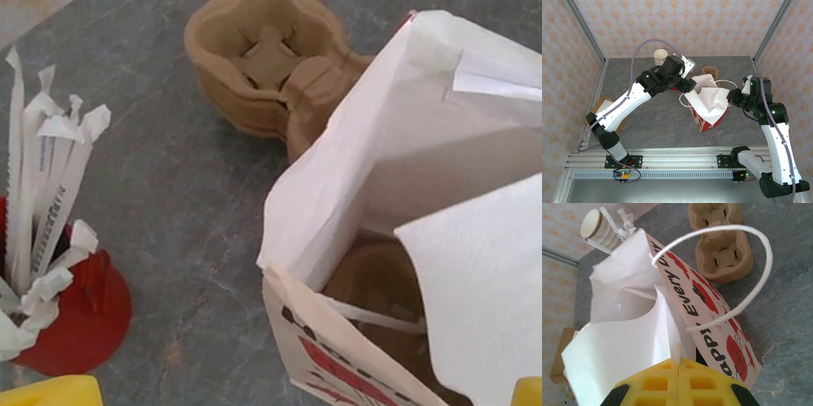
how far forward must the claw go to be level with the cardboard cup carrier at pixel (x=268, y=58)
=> 0.384 metres.
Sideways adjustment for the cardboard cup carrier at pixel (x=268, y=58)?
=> 0.030 metres to the left.
